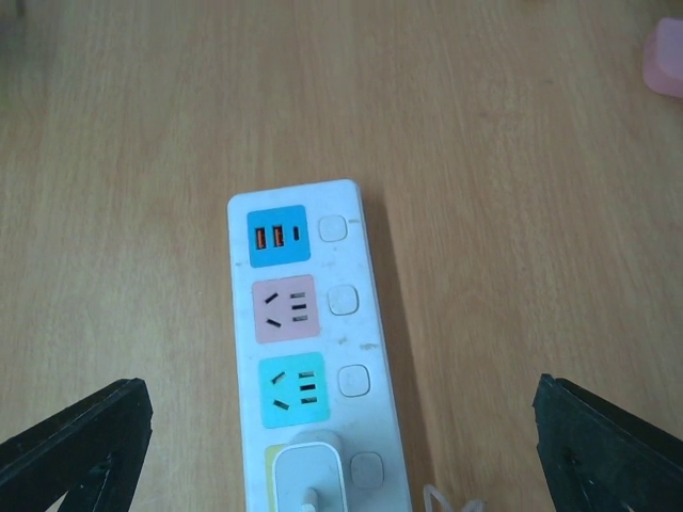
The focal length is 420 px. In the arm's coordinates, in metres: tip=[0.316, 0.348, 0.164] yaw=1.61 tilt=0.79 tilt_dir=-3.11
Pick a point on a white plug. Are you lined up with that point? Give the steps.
White plug: pixel (310, 469)
Where the gripper would land if it went straight down: (338, 402)
Gap right in the picture ≈ -0.011 m
Gap up in the picture ≈ -0.025 m
Picture right, in the arm's axes = (cos(yaw), sin(yaw)) = (cos(1.61), sin(1.61)) = (-0.039, 0.999)
Picture up, in the arm's axes = (-sin(yaw), cos(yaw)) = (-0.999, -0.039)
Move = gap right × picture right + gap up × picture up = -0.011 × (-0.039, 0.999) + (-0.025) × (-0.999, -0.039) = (0.025, -0.010) m
New position = tip + move = (0.316, 0.348) + (0.025, -0.010) = (0.341, 0.338) m
Distance to move = √(0.025² + (-0.010)²) = 0.027 m
Lined up (within 0.02 m)? 0.027 ≥ 0.02, so no
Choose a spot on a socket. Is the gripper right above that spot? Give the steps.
Socket: pixel (368, 340)
Where the gripper would land if it went straight down: (338, 402)
Gap right in the picture ≈ 0.015 m
Gap up in the picture ≈ 0.030 m
Picture right, in the arm's axes = (cos(yaw), sin(yaw)) = (cos(1.61), sin(1.61)) = (-0.039, 0.999)
Picture up, in the arm's axes = (-sin(yaw), cos(yaw)) = (-0.999, -0.039)
Move = gap right × picture right + gap up × picture up = 0.015 × (-0.039, 0.999) + 0.030 × (-0.999, -0.039) = (-0.031, 0.014) m
New position = tip + move = (0.316, 0.348) + (-0.031, 0.014) = (0.285, 0.362) m
Distance to move = √((-0.031)² + 0.014²) = 0.034 m
Lined up (within 0.02 m)? 0.034 ≥ 0.02, so no
